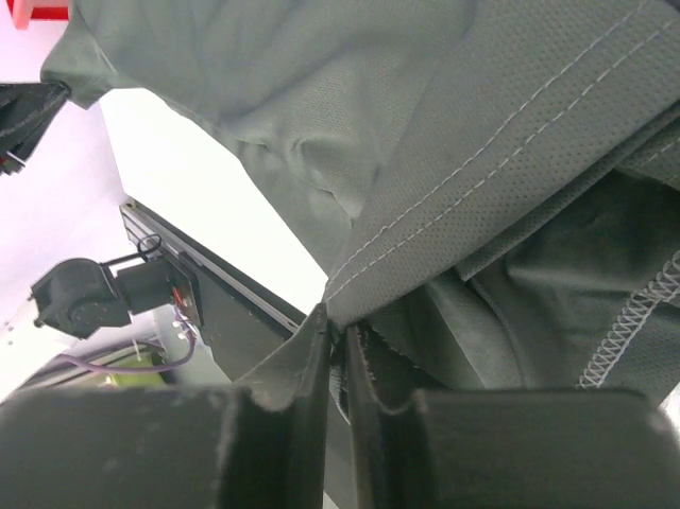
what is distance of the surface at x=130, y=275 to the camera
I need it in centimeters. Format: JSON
{"result_cm": 52.2}
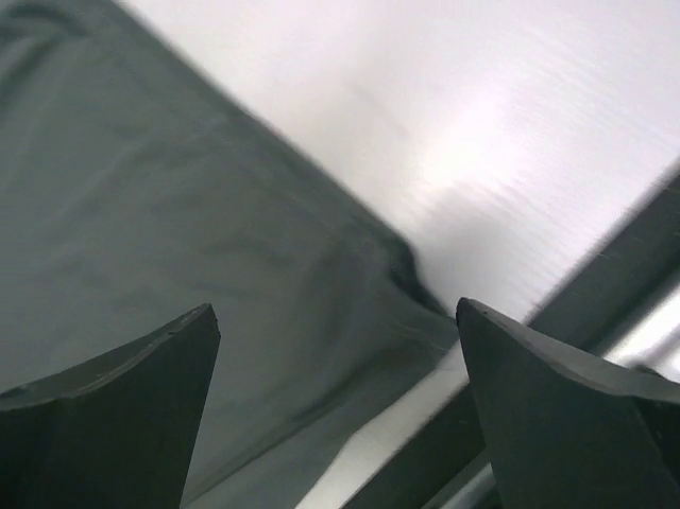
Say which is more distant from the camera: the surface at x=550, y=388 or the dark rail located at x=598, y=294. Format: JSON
{"result": "dark rail located at x=598, y=294"}
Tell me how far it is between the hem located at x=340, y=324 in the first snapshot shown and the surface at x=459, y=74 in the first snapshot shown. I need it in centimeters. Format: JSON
{"result_cm": 7.8}
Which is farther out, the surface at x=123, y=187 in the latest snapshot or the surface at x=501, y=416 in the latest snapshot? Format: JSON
{"result": "surface at x=123, y=187 in the latest snapshot"}
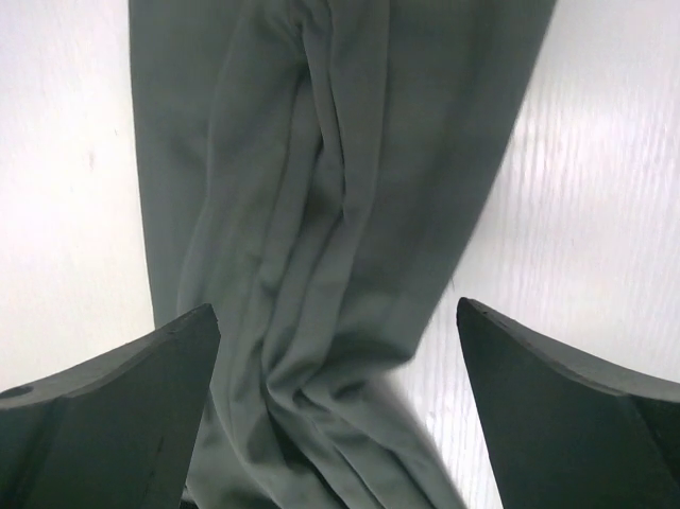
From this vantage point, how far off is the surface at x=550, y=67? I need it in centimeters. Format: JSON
{"result_cm": 18.9}
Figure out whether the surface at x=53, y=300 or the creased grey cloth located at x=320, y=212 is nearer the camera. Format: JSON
{"result": "creased grey cloth located at x=320, y=212"}
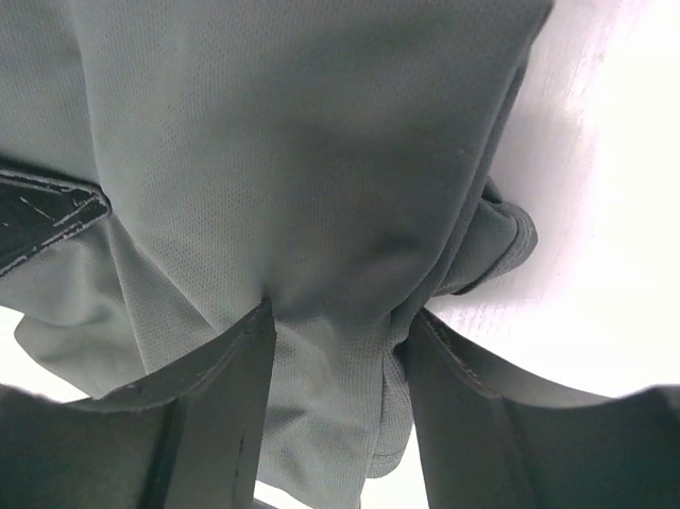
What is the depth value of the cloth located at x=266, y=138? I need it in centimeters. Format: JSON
{"result_cm": 11.7}
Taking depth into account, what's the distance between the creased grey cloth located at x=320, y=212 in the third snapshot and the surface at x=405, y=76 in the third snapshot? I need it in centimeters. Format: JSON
{"result_cm": 7.6}
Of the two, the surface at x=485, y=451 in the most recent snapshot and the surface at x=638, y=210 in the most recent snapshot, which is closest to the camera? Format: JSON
{"result": "surface at x=485, y=451 in the most recent snapshot"}
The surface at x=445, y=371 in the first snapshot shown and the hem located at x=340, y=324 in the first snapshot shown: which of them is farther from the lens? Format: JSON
{"result": "surface at x=445, y=371 in the first snapshot shown"}
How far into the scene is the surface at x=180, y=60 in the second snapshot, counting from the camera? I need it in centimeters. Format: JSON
{"result_cm": 25.2}
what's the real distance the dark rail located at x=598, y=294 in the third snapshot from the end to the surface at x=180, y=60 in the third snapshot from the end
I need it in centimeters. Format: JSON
{"result_cm": 27.0}
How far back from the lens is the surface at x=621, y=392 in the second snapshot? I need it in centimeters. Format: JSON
{"result_cm": 6.6}
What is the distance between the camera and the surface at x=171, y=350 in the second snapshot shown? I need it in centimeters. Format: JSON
{"result_cm": 10.7}
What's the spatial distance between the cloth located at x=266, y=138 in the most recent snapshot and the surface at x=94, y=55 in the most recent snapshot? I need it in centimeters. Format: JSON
{"result_cm": 5.9}
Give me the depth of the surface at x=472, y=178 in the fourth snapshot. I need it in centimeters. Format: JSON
{"result_cm": 10.8}
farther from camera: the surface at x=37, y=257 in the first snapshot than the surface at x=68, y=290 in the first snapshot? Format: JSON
{"result": true}
